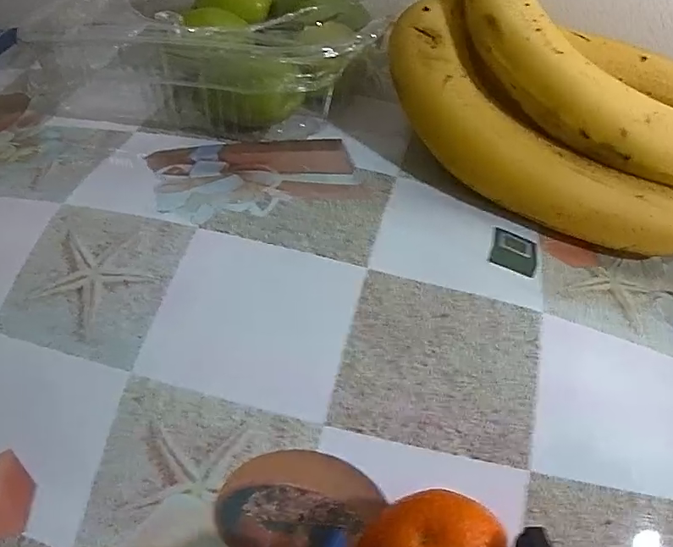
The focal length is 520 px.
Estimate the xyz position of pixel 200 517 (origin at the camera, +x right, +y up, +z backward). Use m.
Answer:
(-0.042, -0.068, -0.136)

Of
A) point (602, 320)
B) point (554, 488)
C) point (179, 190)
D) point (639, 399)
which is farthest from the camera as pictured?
point (179, 190)

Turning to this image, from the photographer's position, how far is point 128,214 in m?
0.203

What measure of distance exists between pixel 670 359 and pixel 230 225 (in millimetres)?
185

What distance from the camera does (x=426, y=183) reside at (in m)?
0.230

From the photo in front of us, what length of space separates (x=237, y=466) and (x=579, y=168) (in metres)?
0.175

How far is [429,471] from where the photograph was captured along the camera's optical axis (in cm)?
14.7

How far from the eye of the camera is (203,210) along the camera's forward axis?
0.679 feet

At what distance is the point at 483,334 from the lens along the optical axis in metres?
0.178

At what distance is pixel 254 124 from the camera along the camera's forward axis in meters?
0.242

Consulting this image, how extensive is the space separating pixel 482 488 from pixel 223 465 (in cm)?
8.0

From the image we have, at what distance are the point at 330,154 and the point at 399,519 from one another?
171mm

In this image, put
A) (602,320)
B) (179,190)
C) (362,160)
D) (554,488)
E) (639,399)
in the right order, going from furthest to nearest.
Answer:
(362,160)
(179,190)
(602,320)
(639,399)
(554,488)

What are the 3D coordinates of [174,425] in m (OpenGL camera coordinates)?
(-0.052, -0.045, -0.153)

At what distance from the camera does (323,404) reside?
0.160 m

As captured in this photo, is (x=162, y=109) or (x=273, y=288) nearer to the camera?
(x=273, y=288)

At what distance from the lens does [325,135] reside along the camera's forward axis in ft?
0.819

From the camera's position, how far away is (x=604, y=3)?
10.20 inches

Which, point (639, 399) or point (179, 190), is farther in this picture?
point (179, 190)

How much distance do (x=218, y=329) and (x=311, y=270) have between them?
4.0 cm

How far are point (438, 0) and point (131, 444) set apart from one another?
0.717 ft

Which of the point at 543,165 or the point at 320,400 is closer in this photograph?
the point at 320,400

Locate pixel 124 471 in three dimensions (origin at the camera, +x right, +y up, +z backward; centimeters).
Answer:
(-6.7, -5.6, -14.3)
